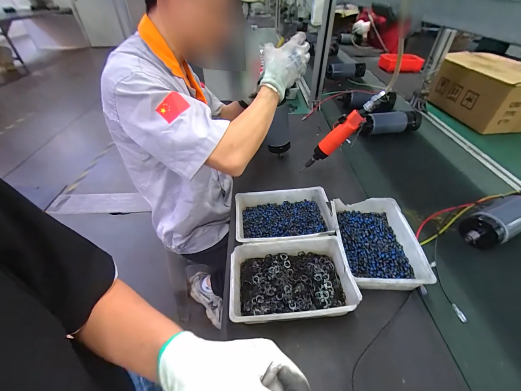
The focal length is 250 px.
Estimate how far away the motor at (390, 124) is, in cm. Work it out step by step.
Edge pixels: (362, 125), (421, 120)
Actual size: about 21.0 cm
Apparent size = sqrt((421 - 362)^2 + (125 - 120)^2) = 59 px
Depth = focal length * actual size / apparent size = 250 * 21.0 / 59 = 89.0 cm
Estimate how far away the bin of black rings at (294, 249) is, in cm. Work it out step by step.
Edge pixels: (229, 302), (360, 290)
Actual size: about 22.8 cm
Apparent size = sqrt((360 - 229)^2 + (302 - 290)^2) = 132 px
Depth = focal length * actual size / apparent size = 250 * 22.8 / 132 = 43.2 cm
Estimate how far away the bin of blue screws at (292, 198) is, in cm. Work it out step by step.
Edge pixels: (235, 226), (335, 218)
Actual size: about 21.9 cm
Apparent size = sqrt((335 - 235)^2 + (226 - 218)^2) = 100 px
Depth = focal length * actual size / apparent size = 250 * 21.9 / 100 = 54.8 cm
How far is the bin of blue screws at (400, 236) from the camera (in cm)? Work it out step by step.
Edge pixels: (367, 199), (402, 290)
Actual size: about 19.4 cm
Apparent size = sqrt((402 - 367)^2 + (290 - 199)^2) = 97 px
Depth = focal length * actual size / apparent size = 250 * 19.4 / 97 = 50.0 cm
